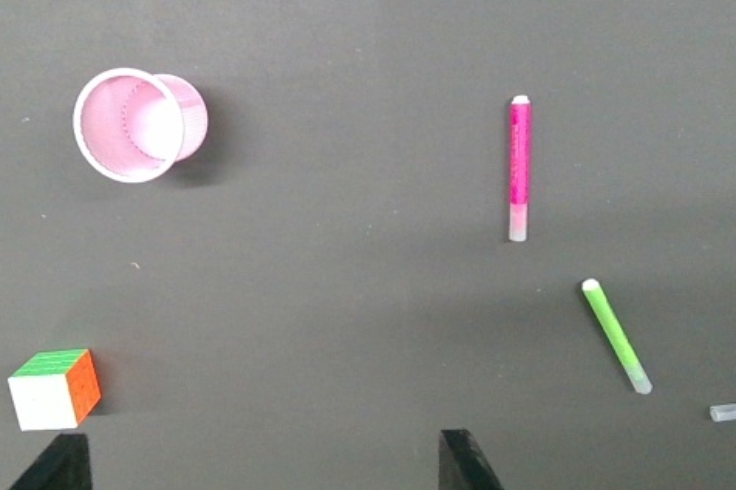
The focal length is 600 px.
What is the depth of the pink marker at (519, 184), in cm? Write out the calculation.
Real size ≈ 13.2 cm
Edge pixels: (519, 240), (521, 96)
Size in the image = sqrt((521 - 519)^2 + (240 - 96)^2) = 144 px
Depth = focal length * real size / size in the image = 600 * 13.2 / 144 = 55.0 cm
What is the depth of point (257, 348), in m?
0.63
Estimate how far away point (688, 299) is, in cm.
57.2
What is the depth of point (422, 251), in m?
0.58
